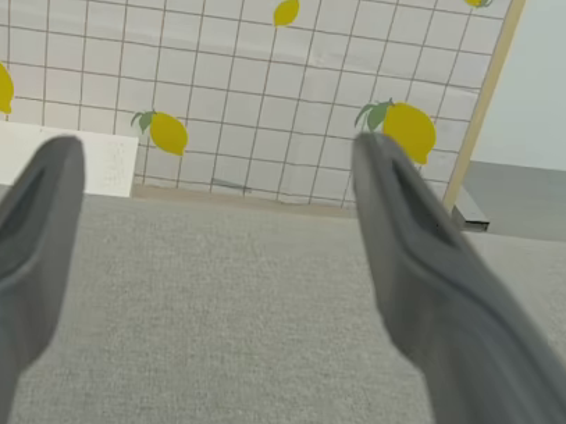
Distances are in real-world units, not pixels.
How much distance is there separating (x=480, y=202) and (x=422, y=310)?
1210mm

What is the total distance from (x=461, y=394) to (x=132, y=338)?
0.852 feet

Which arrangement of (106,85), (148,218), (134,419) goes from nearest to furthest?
1. (134,419)
2. (148,218)
3. (106,85)

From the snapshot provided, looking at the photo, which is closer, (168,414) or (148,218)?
(168,414)

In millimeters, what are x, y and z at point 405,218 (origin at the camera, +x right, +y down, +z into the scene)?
(15, 1, 90)

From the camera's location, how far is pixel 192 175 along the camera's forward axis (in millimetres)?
961

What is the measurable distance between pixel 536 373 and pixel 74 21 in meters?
0.832

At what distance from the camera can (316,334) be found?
1.143ft

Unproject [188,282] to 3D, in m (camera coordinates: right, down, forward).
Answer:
(-0.051, 0.036, 0.362)

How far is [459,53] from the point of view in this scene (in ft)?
2.962

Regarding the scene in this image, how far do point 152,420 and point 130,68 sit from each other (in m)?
0.652

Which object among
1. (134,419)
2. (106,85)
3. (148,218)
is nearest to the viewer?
(134,419)

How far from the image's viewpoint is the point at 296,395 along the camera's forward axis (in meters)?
0.311

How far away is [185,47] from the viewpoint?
850 millimetres

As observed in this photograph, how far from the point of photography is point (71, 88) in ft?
2.825

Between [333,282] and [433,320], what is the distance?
31.0cm

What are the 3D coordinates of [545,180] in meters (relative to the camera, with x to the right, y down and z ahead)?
(0.454, -0.062, 1.259)

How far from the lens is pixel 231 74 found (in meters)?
0.881

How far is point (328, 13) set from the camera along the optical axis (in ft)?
2.787

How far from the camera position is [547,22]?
1075 mm

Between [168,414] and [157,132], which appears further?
[157,132]

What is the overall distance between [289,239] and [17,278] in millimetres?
346
